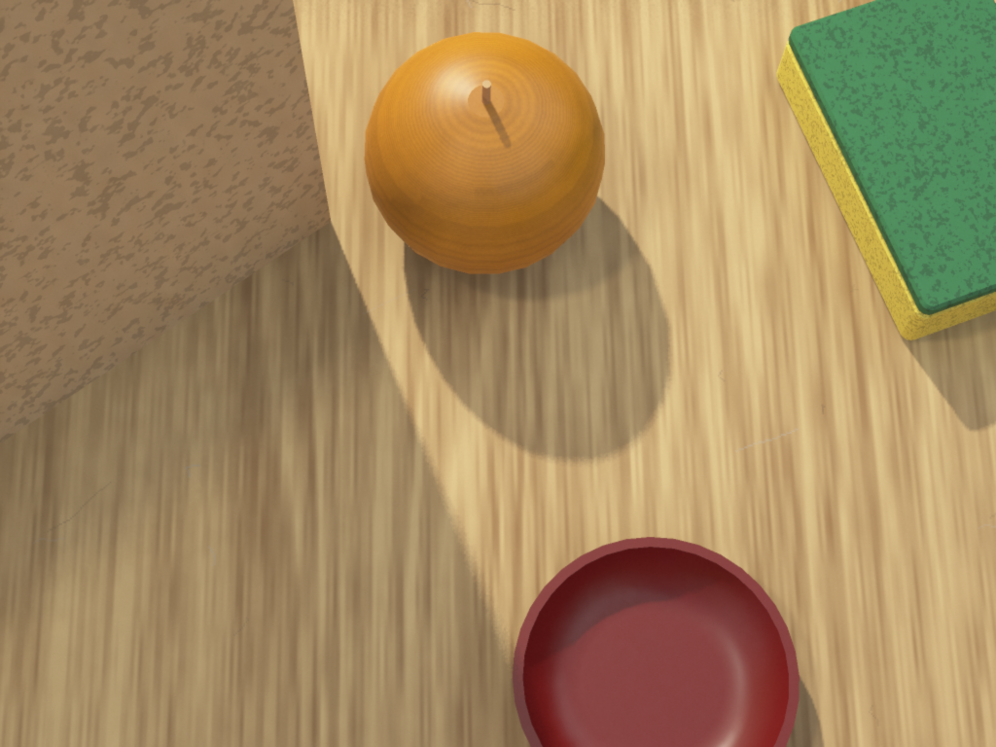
Tell me the distance between the camera and the bowl at 655,653.
=> I'd say 0.521 m.
The spot at pixel 339,439 — depth?
=> About 0.545 m from the camera.
The spot at pixel 735,733: less than 1 m from camera?
=> yes
Estimate depth: the spot at pixel 251,34.
=> 0.442 m or so.
What's the camera depth reading for the spot at pixel 574,105?
=> Maybe 0.518 m.
Tell me the distance from the viewpoint to the spot at pixel 890,91.
=> The camera is 0.555 m from the spot at pixel 890,91.
How far back from the lens is the spot at pixel 699,654?
=> 0.521 m, roughly.
camera to the spot at pixel 326,137 distance pls
=> About 0.579 m.
